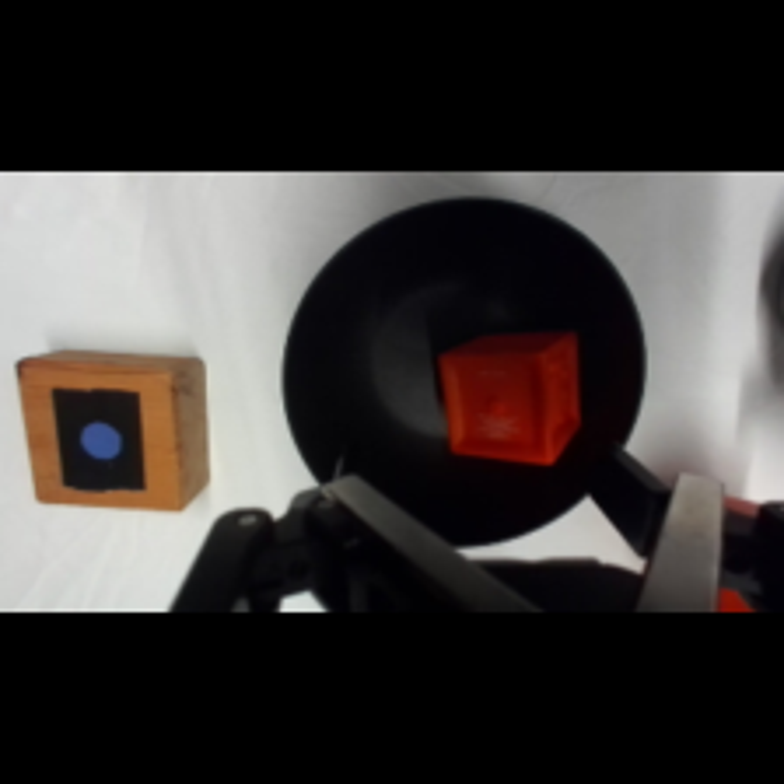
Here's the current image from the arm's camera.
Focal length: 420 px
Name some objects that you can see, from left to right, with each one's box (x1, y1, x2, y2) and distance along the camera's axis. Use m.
- wooden block: [18, 350, 210, 511]; 0.240 m
- black bowl: [284, 200, 644, 546]; 0.259 m
- red cube: [438, 332, 581, 466]; 0.211 m

